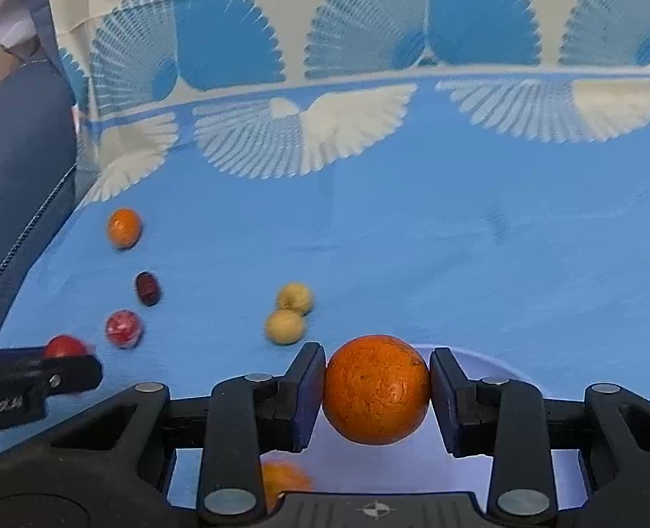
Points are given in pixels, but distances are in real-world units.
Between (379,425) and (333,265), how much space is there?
0.29m

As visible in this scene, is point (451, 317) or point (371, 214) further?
point (371, 214)

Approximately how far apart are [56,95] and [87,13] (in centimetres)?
11.5

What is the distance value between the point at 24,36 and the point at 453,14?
63.1 centimetres

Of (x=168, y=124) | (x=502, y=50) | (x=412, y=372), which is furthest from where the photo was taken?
(x=168, y=124)

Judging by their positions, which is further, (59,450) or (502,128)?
(502,128)

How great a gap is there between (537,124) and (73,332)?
0.50 metres

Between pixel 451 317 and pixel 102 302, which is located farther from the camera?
pixel 102 302

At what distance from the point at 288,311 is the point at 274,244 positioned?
0.10 meters

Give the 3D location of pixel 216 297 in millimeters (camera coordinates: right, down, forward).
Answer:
(-92, 29, 417)

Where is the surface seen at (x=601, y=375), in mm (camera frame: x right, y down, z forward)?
(173, 73, 276)

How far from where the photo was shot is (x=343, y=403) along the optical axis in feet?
0.42

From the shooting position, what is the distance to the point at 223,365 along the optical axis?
0.36m

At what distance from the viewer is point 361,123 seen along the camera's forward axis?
53.6 centimetres

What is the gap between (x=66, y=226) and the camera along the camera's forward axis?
0.56 m

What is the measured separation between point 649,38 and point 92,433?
662mm

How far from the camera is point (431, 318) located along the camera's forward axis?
34.7 cm

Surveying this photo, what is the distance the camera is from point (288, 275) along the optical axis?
41.3 cm

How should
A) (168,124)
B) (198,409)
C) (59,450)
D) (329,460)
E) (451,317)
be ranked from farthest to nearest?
(168,124), (451,317), (329,460), (198,409), (59,450)

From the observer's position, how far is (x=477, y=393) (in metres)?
0.10

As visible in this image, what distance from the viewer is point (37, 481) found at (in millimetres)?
58

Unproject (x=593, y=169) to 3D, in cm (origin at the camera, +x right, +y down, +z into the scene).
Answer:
(24.5, -8.6, 40.5)

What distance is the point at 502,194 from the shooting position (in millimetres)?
413
